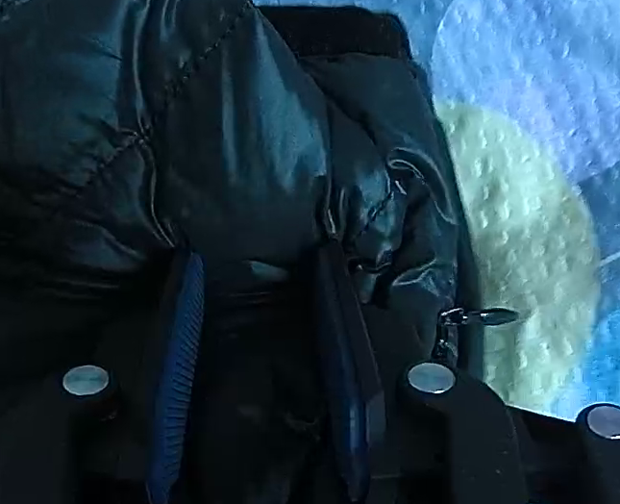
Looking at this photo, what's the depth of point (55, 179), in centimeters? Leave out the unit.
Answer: 10.5
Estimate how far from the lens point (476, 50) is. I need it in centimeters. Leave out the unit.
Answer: 17.1
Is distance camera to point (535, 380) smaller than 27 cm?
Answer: Yes
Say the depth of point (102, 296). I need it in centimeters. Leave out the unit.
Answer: 11.1
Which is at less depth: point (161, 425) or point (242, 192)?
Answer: point (161, 425)
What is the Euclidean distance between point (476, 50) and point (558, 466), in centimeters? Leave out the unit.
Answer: 13.6
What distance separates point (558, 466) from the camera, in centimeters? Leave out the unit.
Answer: 7.2
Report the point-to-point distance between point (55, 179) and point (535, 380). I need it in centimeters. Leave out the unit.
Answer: 12.0
